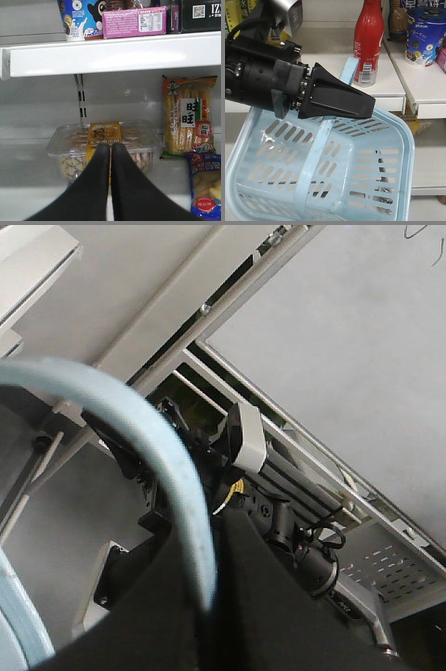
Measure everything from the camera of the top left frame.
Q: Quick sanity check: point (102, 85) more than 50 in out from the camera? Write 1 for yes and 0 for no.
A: 0
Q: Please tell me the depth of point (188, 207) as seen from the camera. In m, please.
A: About 0.415 m.
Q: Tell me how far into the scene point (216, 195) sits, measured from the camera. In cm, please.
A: Depth: 38.8 cm.
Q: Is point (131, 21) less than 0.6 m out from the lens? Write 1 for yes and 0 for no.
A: 1
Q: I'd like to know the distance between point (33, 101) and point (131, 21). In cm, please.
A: About 44.7 cm apart.
